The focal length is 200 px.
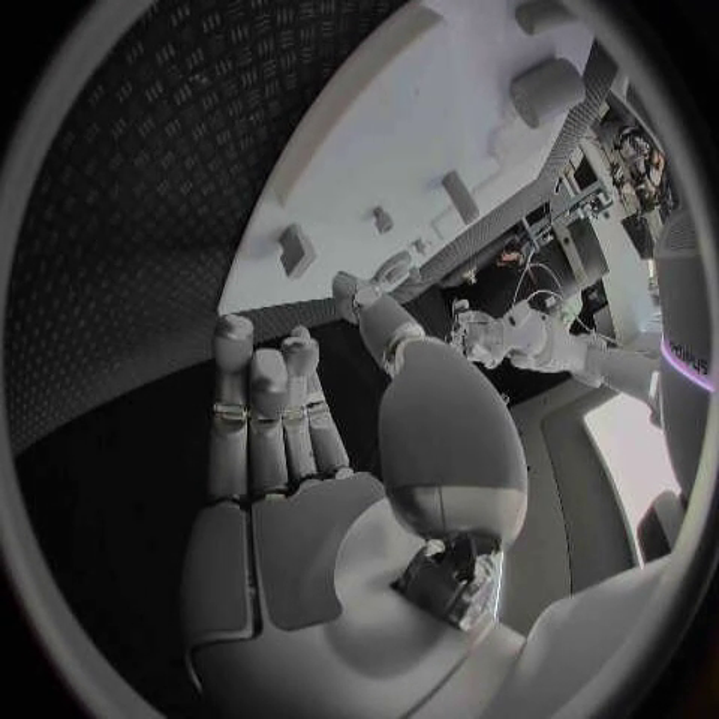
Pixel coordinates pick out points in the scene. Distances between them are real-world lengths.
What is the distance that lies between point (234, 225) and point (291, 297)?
120 millimetres

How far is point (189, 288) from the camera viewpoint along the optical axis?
0.117 metres

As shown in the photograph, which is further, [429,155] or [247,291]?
[247,291]

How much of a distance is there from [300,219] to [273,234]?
0.066 ft

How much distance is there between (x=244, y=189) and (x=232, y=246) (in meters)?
0.040

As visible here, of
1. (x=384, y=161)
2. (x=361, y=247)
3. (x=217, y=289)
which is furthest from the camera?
(x=361, y=247)

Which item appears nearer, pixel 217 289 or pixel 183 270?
pixel 183 270

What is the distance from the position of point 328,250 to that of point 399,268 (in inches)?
5.89

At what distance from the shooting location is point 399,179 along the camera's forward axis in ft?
0.379

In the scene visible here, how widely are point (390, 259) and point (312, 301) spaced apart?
0.123 meters

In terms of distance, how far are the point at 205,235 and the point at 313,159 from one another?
74 millimetres

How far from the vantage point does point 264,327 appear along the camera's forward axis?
0.256m

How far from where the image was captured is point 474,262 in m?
1.306

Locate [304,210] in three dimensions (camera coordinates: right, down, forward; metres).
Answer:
(-0.027, -0.068, 0.102)

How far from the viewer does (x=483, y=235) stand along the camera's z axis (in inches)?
18.10

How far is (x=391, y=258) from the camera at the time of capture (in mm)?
278

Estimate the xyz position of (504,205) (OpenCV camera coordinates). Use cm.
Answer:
(31.8, -25.8, 30.7)

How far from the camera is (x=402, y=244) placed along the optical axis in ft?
0.843

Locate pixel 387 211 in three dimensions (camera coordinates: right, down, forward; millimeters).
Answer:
(28, -97, 148)

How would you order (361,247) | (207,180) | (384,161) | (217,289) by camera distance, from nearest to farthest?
(207,180)
(384,161)
(217,289)
(361,247)

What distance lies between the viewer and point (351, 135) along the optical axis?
72 mm

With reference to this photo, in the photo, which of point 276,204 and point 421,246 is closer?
point 276,204

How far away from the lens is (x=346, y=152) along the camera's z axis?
8.0cm
